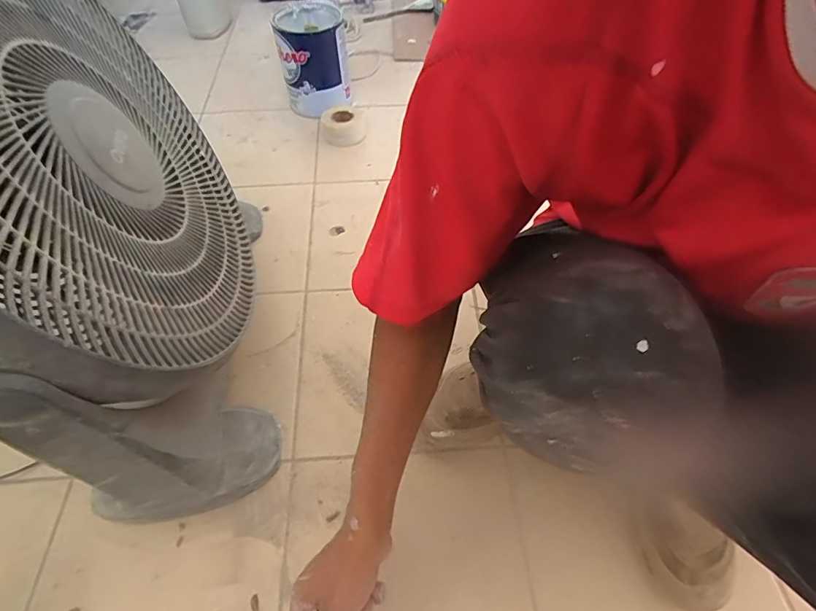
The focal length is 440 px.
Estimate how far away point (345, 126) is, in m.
1.038
